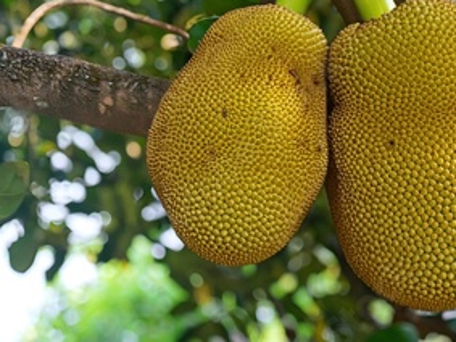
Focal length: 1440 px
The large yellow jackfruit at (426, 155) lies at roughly 68 inches from the camera.
